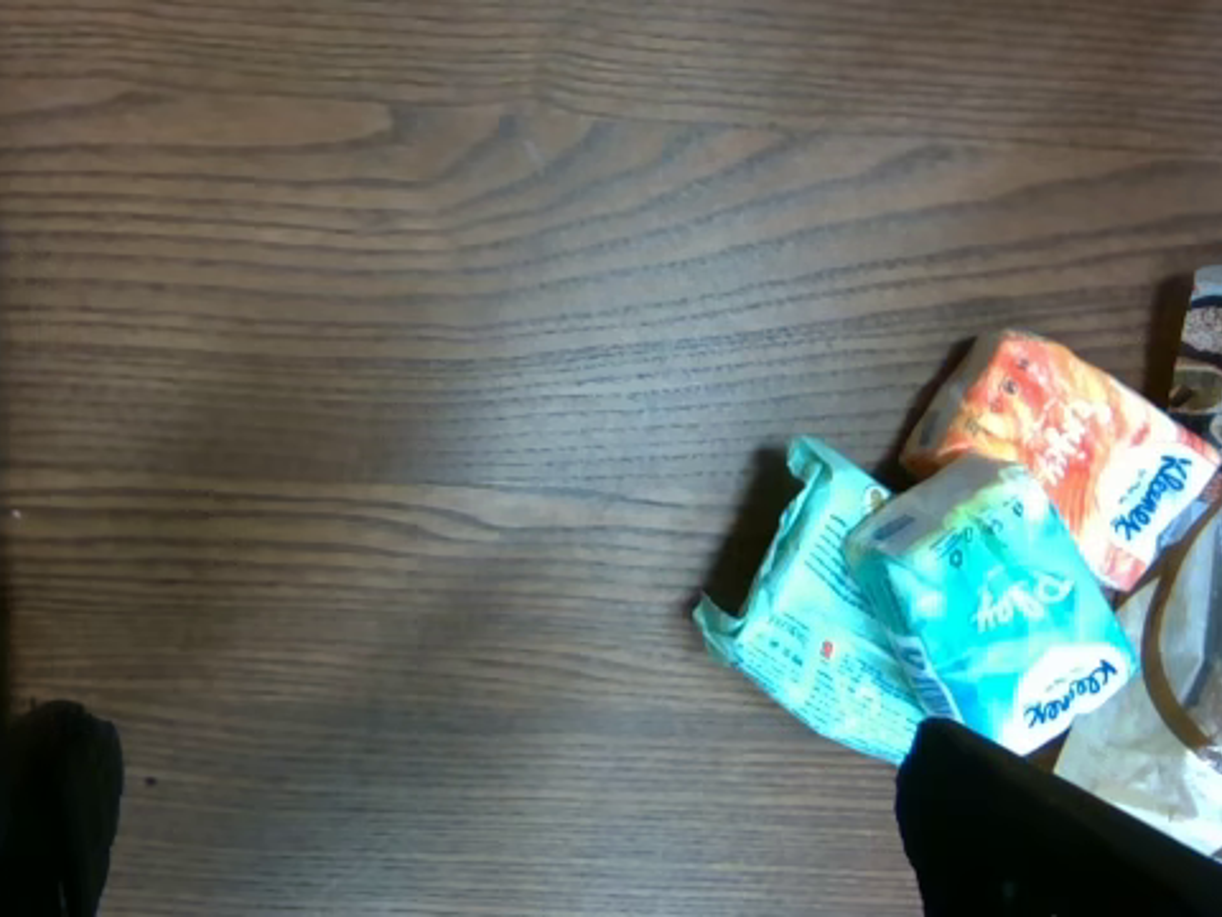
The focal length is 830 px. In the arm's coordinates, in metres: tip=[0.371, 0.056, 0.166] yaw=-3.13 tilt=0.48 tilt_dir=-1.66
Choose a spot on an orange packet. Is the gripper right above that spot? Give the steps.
Orange packet: pixel (1034, 408)
Where the gripper would land: (473, 575)
Error right in the image ≈ 0.171 m
Error up in the image ≈ 0.053 m
Image right, in the arm's axes = (cos(yaw), sin(yaw)) = (cos(-3.13), sin(-3.13)) = (-1.000, -0.012)
Image up, in the arm's axes = (-sin(yaw), cos(yaw)) = (0.012, -1.000)
Move = error right × image right + error up × image up = 0.171 × (-1.000, -0.012) + 0.053 × (0.012, -1.000) = (-0.170, -0.055) m
Goal = tip + move = (0.371, 0.056) + (-0.170, -0.055) = (0.201, 0.001) m
Distance to move = √((-0.170)² + (-0.055)²) = 0.179 m
Lined up (within 0.02 m)? 0.179 ≥ 0.02, so no
